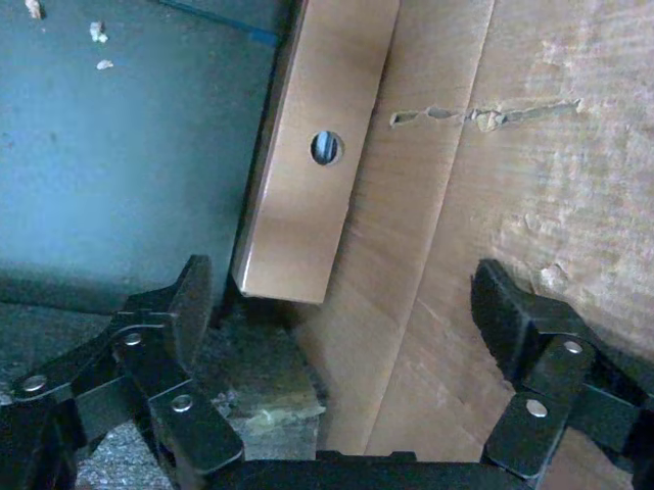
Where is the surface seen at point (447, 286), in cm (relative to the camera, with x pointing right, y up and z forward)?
(4.7, -1.6, 17.5)

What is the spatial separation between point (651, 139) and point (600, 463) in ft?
0.28

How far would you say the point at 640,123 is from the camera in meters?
0.12

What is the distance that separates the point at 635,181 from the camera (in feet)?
0.39

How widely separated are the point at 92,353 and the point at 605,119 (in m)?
0.15

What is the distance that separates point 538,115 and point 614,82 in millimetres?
25

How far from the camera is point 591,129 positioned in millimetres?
131

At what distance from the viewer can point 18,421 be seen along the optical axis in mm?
78

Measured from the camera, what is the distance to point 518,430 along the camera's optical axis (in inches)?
3.17

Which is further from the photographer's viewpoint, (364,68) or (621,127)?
(364,68)

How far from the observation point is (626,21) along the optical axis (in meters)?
0.13

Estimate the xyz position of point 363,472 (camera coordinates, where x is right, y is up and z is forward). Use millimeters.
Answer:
(6, -36, 70)

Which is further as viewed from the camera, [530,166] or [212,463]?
[530,166]

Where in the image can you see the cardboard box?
(316, 153)

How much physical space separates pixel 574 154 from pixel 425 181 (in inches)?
2.73

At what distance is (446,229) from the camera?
18.0 cm

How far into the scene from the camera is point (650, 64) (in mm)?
118

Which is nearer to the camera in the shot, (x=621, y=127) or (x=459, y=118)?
(x=621, y=127)
